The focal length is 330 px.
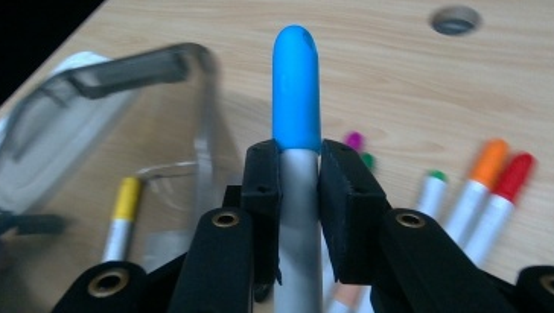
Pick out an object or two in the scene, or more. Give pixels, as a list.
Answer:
- light-blue-capped marker (294, 101)

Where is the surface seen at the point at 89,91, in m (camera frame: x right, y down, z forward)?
(-0.155, -0.053, 0.266)

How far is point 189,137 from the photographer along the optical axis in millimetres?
362

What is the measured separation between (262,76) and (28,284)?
0.324 meters

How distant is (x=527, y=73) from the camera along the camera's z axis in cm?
31.2

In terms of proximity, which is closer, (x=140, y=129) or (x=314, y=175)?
(x=314, y=175)

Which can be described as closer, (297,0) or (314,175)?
(314,175)

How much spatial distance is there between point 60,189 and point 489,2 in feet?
1.715

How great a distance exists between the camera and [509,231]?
0.248 metres

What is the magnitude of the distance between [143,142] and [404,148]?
0.277m

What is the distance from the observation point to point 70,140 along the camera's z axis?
0.394 metres

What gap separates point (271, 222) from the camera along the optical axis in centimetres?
7.7

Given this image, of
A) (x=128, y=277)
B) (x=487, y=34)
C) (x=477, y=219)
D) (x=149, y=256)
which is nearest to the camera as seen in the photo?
(x=128, y=277)

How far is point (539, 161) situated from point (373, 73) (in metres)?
0.164

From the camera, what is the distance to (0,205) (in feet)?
1.213

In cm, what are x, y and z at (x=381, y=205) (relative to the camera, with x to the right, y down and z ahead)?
(2.3, 1.1, 7.4)

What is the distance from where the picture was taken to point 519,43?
331mm

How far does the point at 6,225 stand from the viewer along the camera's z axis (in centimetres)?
30.6
